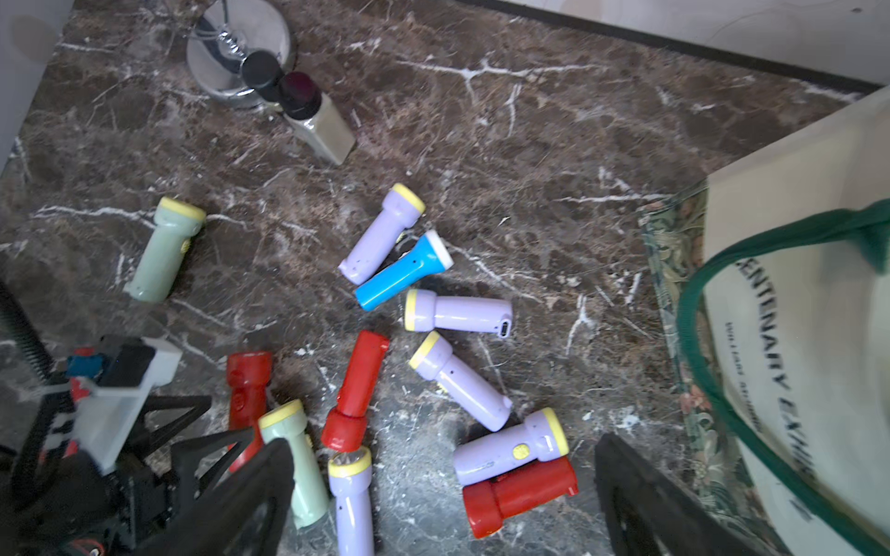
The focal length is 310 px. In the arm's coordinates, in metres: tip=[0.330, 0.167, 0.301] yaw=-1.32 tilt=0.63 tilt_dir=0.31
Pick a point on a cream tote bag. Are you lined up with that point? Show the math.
Cream tote bag: at (794, 312)
Where the gripper would land if lowered vertically: (454, 365)
Error right in the image ≈ 0.214 m
Error up in the image ≈ 0.046 m
Image right, in the arm's axes = (cos(yaw), sin(yaw)) = (cos(-1.32), sin(-1.32)) = (0.248, -0.969)
Image up, in the arm's axes = (-sin(yaw), cos(yaw)) = (0.969, 0.248)
Move = error right × image right + error up × image up = 0.214 × (0.248, -0.969) + 0.046 × (0.969, 0.248) = (0.098, -0.196) m
Goal = tip + move = (0.330, 0.167) + (0.098, -0.196) = (0.428, -0.029) m
Length of the move = √(0.098² + (-0.196)²) = 0.219 m
Lined up (within 0.02 m)? 0.219 ≥ 0.02, so no
